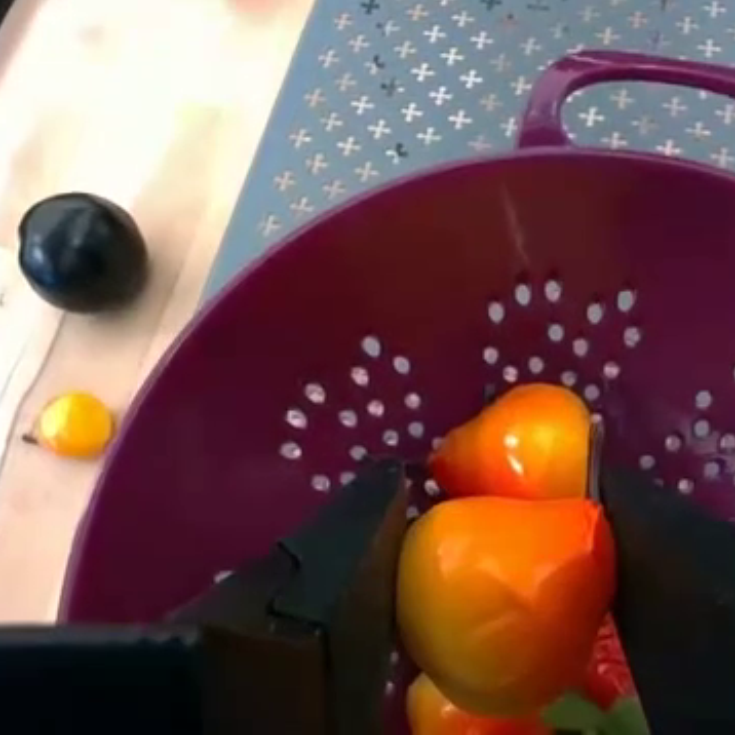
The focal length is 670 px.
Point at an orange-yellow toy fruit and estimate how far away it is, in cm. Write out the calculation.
Pixel: (512, 454)
Edge pixels: (444, 441), (588, 441)
Apparent size = 588 - 444 = 144 px
Actual size: about 3.0 cm
Distance = focal length * actual size / apparent size = 670 * 3.0 / 144 = 14.0 cm
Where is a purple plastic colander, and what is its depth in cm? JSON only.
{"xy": [649, 280], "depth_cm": 12.9}
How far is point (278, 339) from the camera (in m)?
0.120
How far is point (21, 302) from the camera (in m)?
0.354
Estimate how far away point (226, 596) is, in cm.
6.3
